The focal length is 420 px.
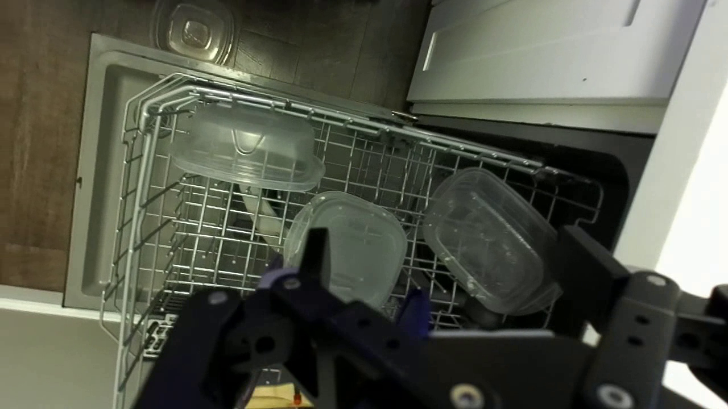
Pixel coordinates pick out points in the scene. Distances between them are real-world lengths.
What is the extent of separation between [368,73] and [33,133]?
83.2cm

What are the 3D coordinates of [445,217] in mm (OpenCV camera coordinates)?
(112, 17, 592)

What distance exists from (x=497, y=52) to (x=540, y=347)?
613mm

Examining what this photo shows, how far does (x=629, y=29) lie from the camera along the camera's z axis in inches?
15.10

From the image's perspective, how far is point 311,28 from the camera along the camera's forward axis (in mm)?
1045

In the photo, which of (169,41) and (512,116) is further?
(169,41)

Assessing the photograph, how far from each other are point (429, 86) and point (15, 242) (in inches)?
42.85

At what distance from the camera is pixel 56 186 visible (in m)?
1.043

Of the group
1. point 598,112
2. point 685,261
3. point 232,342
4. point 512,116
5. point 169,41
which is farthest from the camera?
point 169,41

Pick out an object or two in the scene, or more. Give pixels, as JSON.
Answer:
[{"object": "clear container", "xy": [196, 30]}]

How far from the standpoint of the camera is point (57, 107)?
100.6cm

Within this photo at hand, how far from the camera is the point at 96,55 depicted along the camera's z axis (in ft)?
2.715

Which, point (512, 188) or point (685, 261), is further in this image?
point (512, 188)

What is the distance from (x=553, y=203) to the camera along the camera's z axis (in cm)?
57.0

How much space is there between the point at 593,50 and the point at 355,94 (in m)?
0.737

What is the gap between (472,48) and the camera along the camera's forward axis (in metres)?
0.717

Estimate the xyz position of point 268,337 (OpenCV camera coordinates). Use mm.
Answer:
(-27, 36, 113)

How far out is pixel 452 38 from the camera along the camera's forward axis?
826 mm
